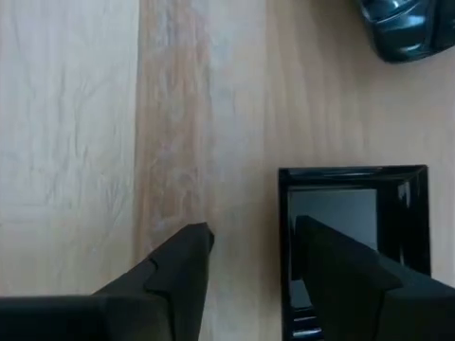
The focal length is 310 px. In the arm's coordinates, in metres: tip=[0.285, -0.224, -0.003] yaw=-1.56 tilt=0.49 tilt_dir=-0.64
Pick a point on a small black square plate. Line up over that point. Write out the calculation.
Small black square plate: pixel (368, 200)
Where the gripper would land: (248, 226)
Gap right in the image ~ 0.041 m
Gap up in the image ~ 0.009 m
Image right, in the arm's axes = (cos(yaw), sin(yaw)) = (cos(-1.56), sin(-1.56)) = (0.011, -1.000)
Image up, in the arm's axes = (-sin(yaw), cos(yaw)) = (1.000, 0.011)
Move = gap right * image right + gap up * image up = 0.041 * (0.011, -1.000) + 0.009 * (1.000, 0.011) = (0.009, -0.041) m
Goal = tip + move = (0.285, -0.224) + (0.009, -0.041) = (0.294, -0.265) m
Length of the move = sqrt(0.009**2 + (-0.041)**2) = 0.042 m
Lined up before the move (within 0.02 m)? 0.042 >= 0.02, so no
